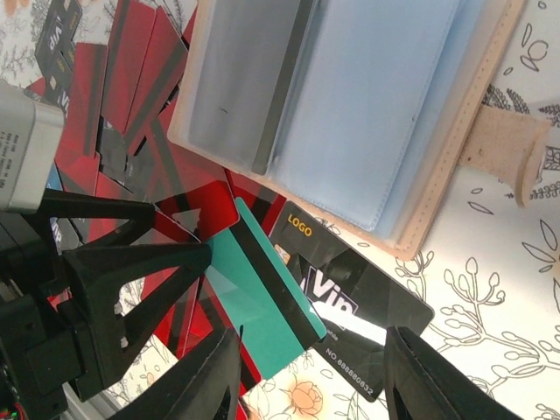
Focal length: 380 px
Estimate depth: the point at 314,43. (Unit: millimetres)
160
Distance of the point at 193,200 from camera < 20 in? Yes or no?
Yes
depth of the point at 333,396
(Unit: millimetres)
173
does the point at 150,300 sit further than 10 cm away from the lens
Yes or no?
Yes
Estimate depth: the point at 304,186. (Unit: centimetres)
16.9
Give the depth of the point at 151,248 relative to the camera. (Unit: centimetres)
18.9
